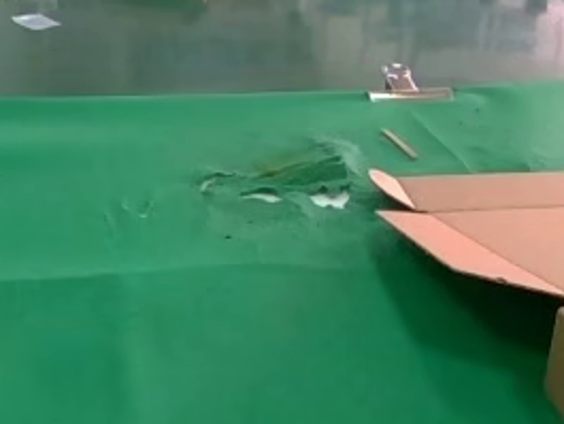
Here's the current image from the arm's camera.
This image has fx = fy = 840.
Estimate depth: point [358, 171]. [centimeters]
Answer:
The camera is 67.7 cm from point [358, 171].
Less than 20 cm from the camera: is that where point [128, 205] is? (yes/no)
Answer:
no
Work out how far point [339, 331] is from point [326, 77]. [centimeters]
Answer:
Looks like 235.1 cm.
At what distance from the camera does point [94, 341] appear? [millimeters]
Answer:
The depth is 469 mm.
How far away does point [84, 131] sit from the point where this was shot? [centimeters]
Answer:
Estimated at 71.6 cm.
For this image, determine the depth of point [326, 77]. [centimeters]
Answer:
It's about 278.9 cm away.
